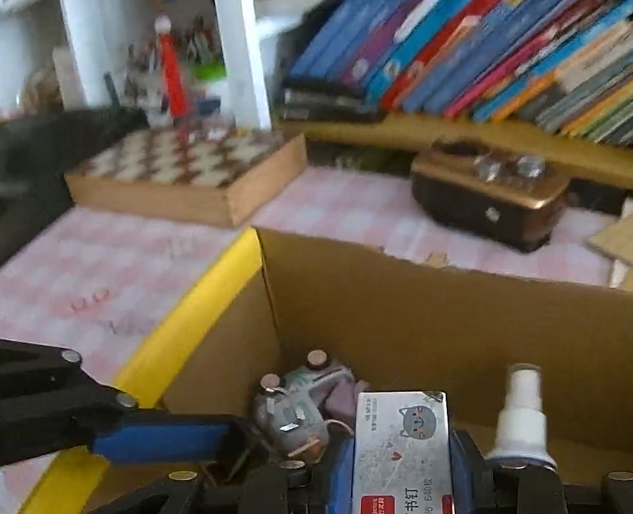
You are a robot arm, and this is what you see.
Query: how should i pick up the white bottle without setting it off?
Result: grip it gently around the body and keep pressure off the top.
Query: In terms of depth, which comes first from the camera: the wooden chessboard near (189, 168) or the spot at (341, 511)? Return JSON.
Result: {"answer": "spot at (341, 511)"}
Query: Can you tell how far the open cardboard box near (470, 289) is from the camera (millimeters)? A rough figure will do. Return JSON.
Result: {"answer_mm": 219}
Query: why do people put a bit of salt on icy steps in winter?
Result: salt lowers the freezing point of water, so the ice melts and the steps get less slippery.
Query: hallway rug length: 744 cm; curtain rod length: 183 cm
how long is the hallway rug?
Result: the hallway rug is 744 cm long.
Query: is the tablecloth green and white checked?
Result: no, it's pink and white
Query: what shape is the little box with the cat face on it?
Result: it's a rectangular box with flat sides.
Query: Compare the depth of the small staple box near (403, 470) and the white spray bottle near (520, 416); which is closer to the camera? Return JSON.
Result: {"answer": "small staple box"}
